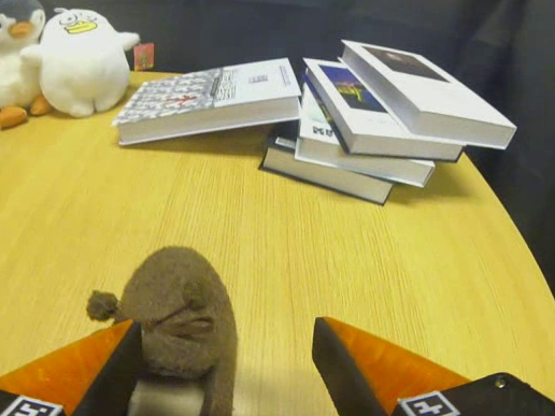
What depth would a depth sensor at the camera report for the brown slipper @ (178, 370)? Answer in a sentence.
The camera is 177 millimetres from the brown slipper @ (178, 370).
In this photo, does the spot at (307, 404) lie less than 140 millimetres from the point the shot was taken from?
No.
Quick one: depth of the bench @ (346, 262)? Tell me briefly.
Close to 329 millimetres.
